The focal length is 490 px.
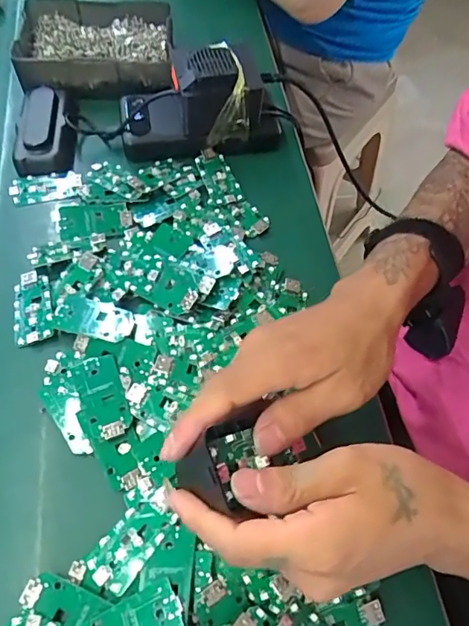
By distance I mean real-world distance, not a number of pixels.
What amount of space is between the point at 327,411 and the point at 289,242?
21.6 centimetres

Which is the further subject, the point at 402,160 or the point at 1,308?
the point at 402,160

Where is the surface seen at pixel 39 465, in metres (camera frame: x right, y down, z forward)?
(-0.135, 0.106, 0.342)

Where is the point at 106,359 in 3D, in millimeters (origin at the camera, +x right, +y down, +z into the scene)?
(-96, 35, 369)

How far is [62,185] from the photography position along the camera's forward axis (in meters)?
0.462

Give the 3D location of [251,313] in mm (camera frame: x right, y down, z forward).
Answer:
(13, 0, 388)

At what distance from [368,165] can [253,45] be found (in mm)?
410

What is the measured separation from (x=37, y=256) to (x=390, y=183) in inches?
54.20

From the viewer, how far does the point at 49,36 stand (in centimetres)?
54.8

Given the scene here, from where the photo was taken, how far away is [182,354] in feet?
1.226

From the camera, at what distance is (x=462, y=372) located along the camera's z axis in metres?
0.433

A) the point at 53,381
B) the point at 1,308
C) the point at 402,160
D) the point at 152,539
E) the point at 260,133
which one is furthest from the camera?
the point at 402,160

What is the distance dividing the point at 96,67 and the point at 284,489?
0.460 meters

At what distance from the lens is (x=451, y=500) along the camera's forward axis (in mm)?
242

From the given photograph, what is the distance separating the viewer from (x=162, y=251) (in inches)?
16.25

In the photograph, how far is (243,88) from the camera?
0.444m

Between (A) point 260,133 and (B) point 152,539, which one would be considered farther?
(A) point 260,133

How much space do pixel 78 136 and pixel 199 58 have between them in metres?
0.144

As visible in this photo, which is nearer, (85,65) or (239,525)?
(239,525)

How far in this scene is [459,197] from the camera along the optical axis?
14.94 inches

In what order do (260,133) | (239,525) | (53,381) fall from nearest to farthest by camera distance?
(239,525)
(53,381)
(260,133)

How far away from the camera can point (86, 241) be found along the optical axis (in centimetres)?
42.4

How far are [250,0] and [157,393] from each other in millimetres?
616
